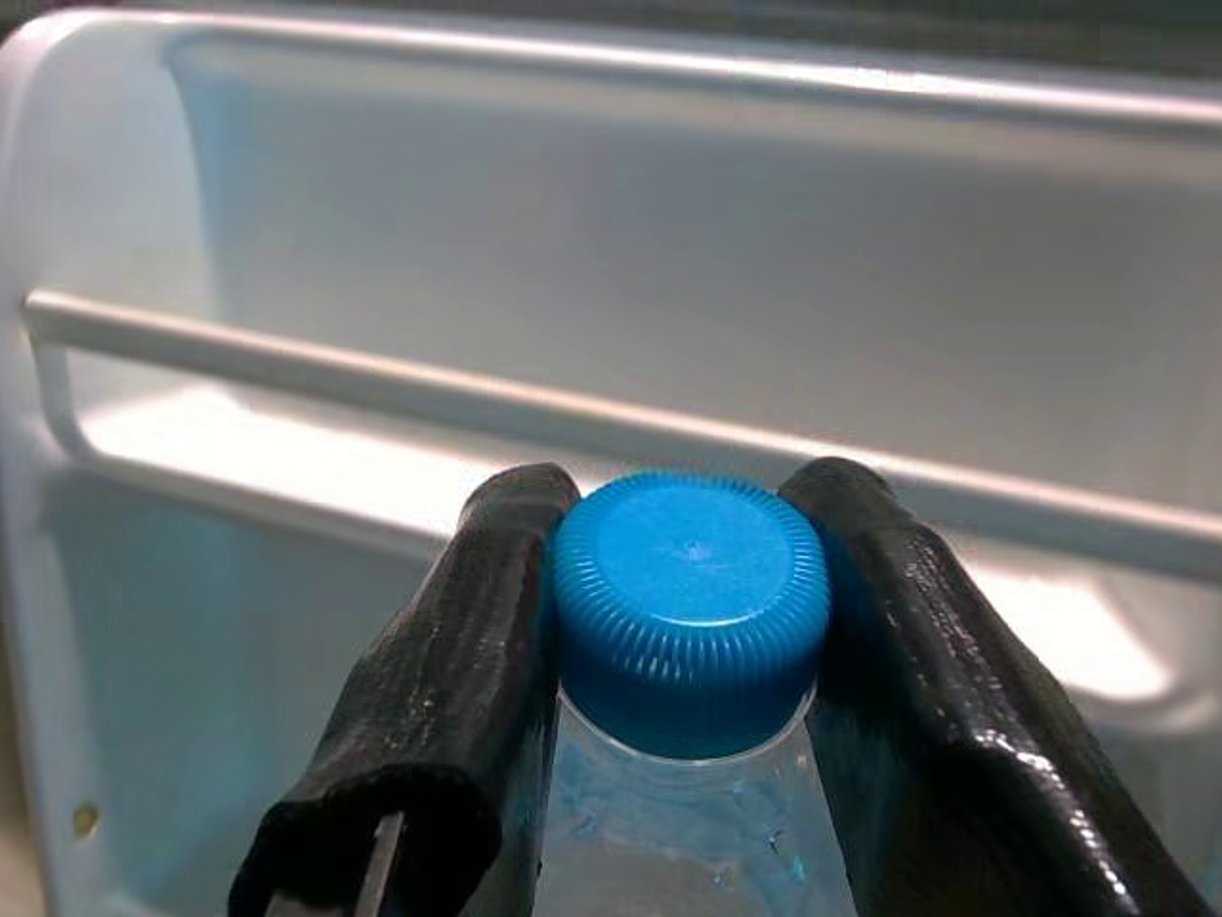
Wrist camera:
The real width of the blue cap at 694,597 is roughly 1.0 in.
